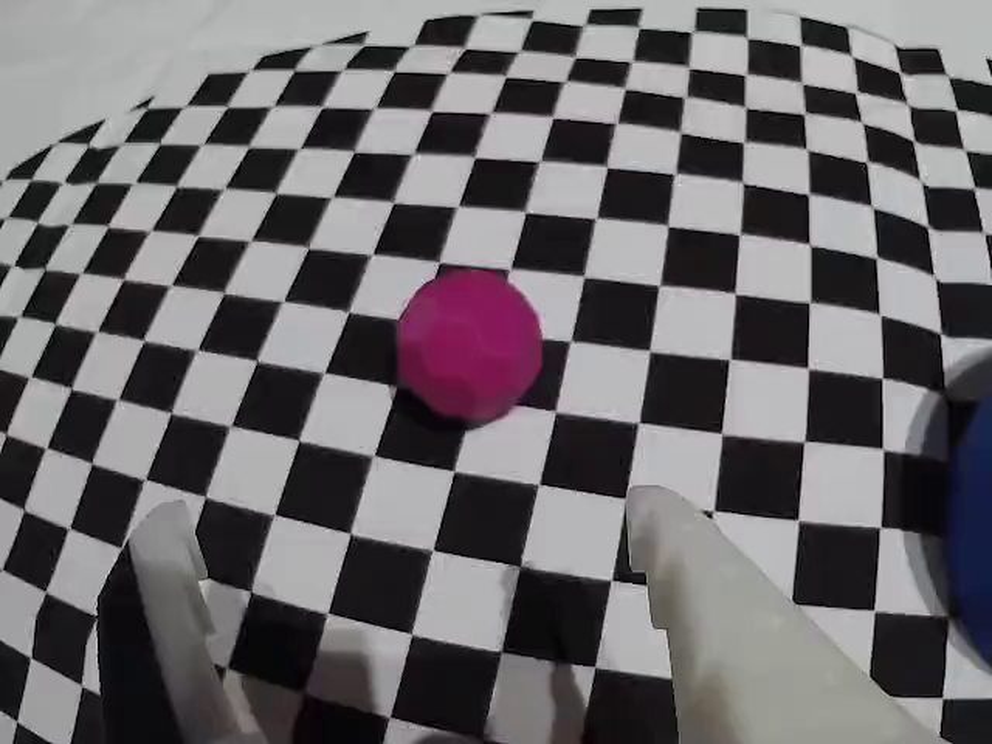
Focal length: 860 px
The real-world width of the pink ball is close to 0.033 m.
